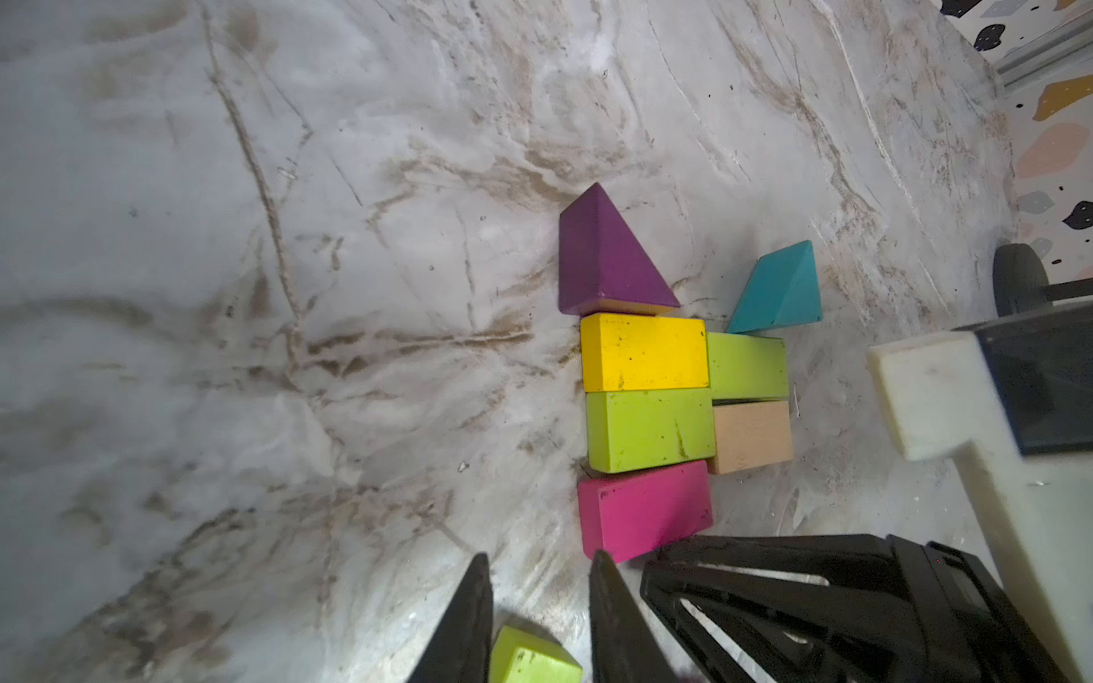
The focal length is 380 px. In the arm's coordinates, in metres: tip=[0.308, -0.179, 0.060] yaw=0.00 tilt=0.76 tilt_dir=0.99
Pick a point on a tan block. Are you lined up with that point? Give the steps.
Tan block: pixel (752, 436)
Where the gripper would land if lowered straight down: (477, 523)
Error right in the picture: about 0.134 m
Error up in the picture: about 0.026 m
Picture right, in the arm's axes = (cos(yaw), sin(yaw)) = (cos(0.00), sin(0.00)) = (1.000, 0.000)
Picture up, in the arm's axes = (-sin(yaw), cos(yaw)) = (0.000, 1.000)
Move = error right * picture right + error up * picture up = 0.134 * (1.000, 0.000) + 0.026 * (0.000, 1.000) = (0.134, 0.026) m
Goal = tip + move = (0.308, -0.179) + (0.134, 0.026) = (0.442, -0.153) m
Length of the move = sqrt(0.134^2 + 0.026^2) = 0.136 m
Lined up (within 0.02 m)? 0.136 >= 0.02, so no
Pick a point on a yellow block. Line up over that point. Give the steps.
Yellow block: pixel (642, 353)
Where the gripper would land if lowered straight down: (477, 523)
Error right in the picture: about 0.065 m
Error up in the picture: about 0.060 m
Picture right, in the arm's axes = (cos(yaw), sin(yaw)) = (cos(0.00), sin(0.00)) = (1.000, 0.000)
Picture up, in the arm's axes = (-sin(yaw), cos(yaw)) = (0.000, 1.000)
Move = error right * picture right + error up * picture up = 0.065 * (1.000, 0.000) + 0.060 * (0.000, 1.000) = (0.065, 0.060) m
Goal = tip + move = (0.308, -0.179) + (0.065, 0.060) = (0.373, -0.119) m
Length of the move = sqrt(0.065^2 + 0.060^2) = 0.088 m
Lined up before the move (within 0.02 m)? 0.088 >= 0.02, so no
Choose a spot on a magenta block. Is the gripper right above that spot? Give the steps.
Magenta block: pixel (645, 510)
Where the gripper would land if lowered straight down: (477, 523)
Error right in the picture: about 0.065 m
Error up in the picture: about 0.000 m
Picture right, in the arm's axes = (cos(yaw), sin(yaw)) = (cos(0.00), sin(0.00)) = (1.000, 0.000)
Picture up, in the arm's axes = (-sin(yaw), cos(yaw)) = (0.000, 1.000)
Move = error right * picture right + error up * picture up = 0.065 * (1.000, 0.000) + 0.000 * (0.000, 1.000) = (0.065, 0.000) m
Goal = tip + move = (0.308, -0.179) + (0.065, 0.000) = (0.373, -0.179) m
Length of the move = sqrt(0.065^2 + 0.000^2) = 0.065 m
Lined up (within 0.02 m)? 0.065 >= 0.02, so no
